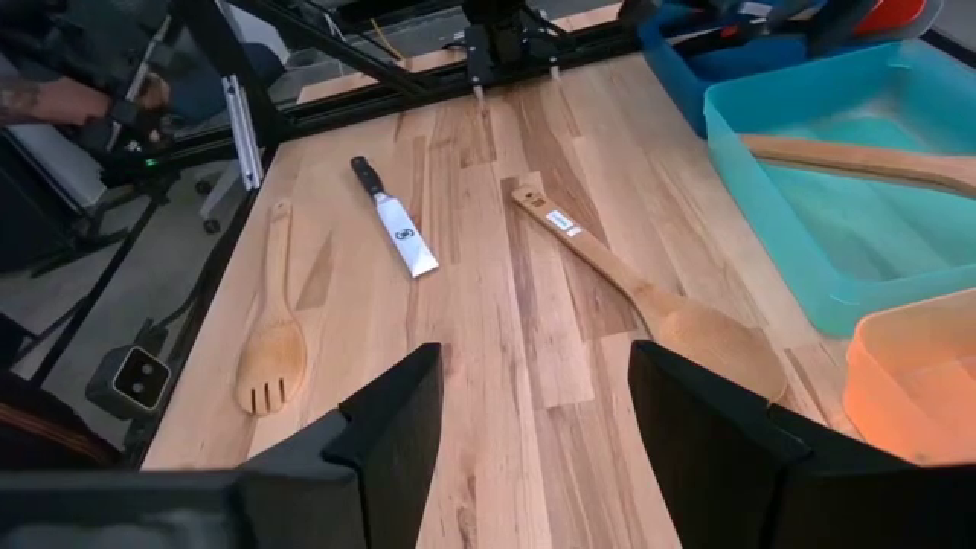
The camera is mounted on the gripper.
Relative to where the hand is now, is the wooden spoon located at (690, 327) left or right?
1) left 2) right
2
Relative to the gripper, how far over to the left or right is the pale wooden spatula located at (937, 173)?
1) 0.285 metres to the left 2) 0.285 metres to the right
2
Quick check: fingertips to the wooden spoon located at (690, 327), along the approach axis, how far?
1) 0.996 metres 2) 0.224 metres 3) 2.101 metres 4) 0.472 metres
2
how far in front of the tool tip is the pale wooden spatula located at (937, 173), along the approach
1) 0.238 metres 2) 0.516 metres
1
